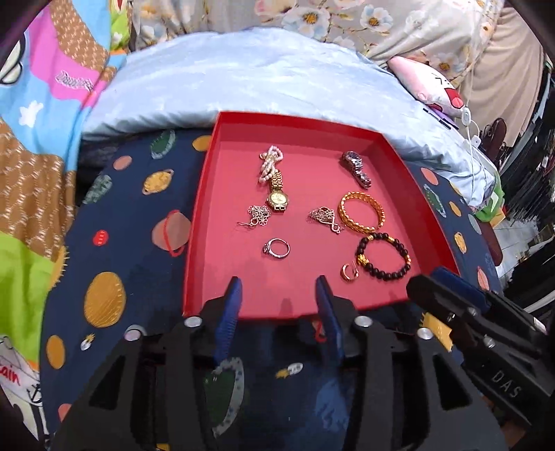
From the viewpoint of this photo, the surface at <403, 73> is sixty-seven centimetres away.
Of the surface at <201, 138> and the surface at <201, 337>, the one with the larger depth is the surface at <201, 138>.
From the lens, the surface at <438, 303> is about nine centimetres away.
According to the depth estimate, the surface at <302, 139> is twenty-eight centimetres from the camera.
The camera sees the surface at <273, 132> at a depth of twenty-seven centimetres.
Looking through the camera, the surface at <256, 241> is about nineteen centimetres away.
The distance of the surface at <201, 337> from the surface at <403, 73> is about one hundred fifteen centimetres.
